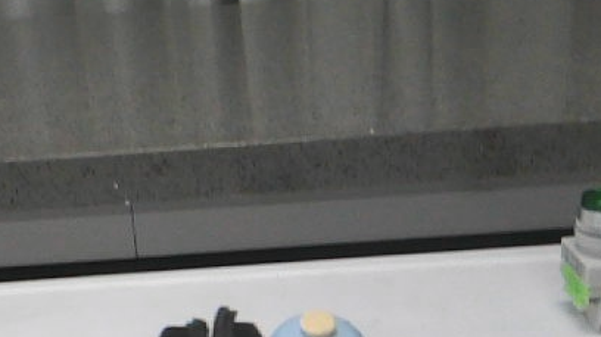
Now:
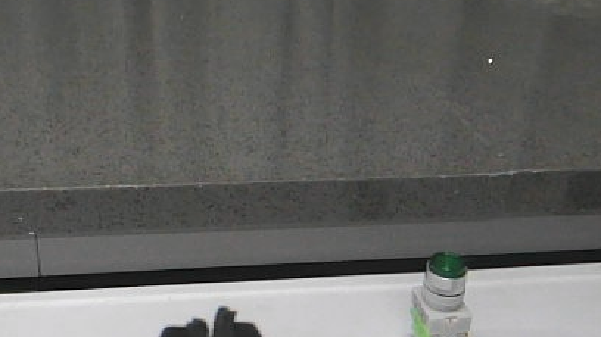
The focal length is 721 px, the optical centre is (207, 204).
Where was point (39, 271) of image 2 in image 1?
[137, 252]
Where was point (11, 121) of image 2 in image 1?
[105, 105]
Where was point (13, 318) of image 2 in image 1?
[110, 294]
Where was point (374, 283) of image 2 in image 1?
[510, 253]
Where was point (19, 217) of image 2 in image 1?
[115, 183]
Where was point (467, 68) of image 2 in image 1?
[592, 39]
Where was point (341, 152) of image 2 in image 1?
[460, 108]
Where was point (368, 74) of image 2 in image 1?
[481, 50]
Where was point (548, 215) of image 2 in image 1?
out of view
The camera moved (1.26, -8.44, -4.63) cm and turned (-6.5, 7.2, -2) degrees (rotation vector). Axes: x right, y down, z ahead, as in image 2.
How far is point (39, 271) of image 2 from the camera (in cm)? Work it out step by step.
In image 1: (137, 252)
Lens distortion: small
With the camera's turn undone = (137, 252) rotated by (6.5, -7.2, 2) degrees = (44, 166)
Parallax in y = 166 − 271 = -105 px
Pixels from centre = 166 − 204 = -38 px
Depth = (focal length × move down − pixels from centre × move ahead) / parallax = (721 × (-8.44) − (-38) × (-4.63)) / (-105) = (-6085.24 − 175.94) / (-105) = -6261.18 / (-105) = 59.6 cm
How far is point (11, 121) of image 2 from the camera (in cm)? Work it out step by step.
In image 1: (105, 105)
Lens distortion: small
With the camera's turn undone = (105, 105) rotated by (6.5, -7.2, 2) degrees = (12, 11)
Parallax in y = 11 − 121 = -110 px
Pixels from centre = 11 − 204 = -193 px
Depth = (focal length × move down − pixels from centre × move ahead) / parallax = (721 × (-8.44) − (-193) × (-4.63)) / (-110) = (-6085.24 − 893.59) / (-110) = -6978.83 / (-110) = 63.4 cm
